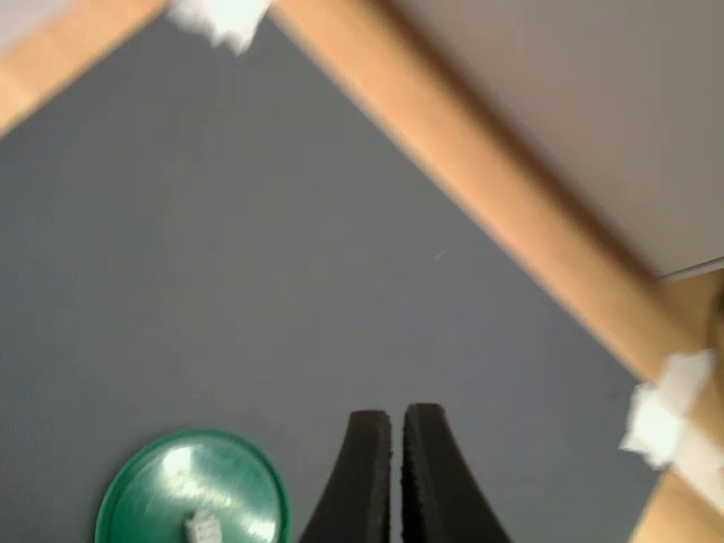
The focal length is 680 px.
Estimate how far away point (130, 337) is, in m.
0.32
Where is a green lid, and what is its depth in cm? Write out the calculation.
Position in the image: (212, 472)
Edges: (110, 485), (282, 485)
Size in the image = 282 - 110 = 172 px
Actual size ≈ 7.6 cm
Distance from the camera = focal length × actual size / size in the image = 680 × 7.6 / 172 = 30.0 cm
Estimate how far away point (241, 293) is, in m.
0.34
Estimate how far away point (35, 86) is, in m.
0.34
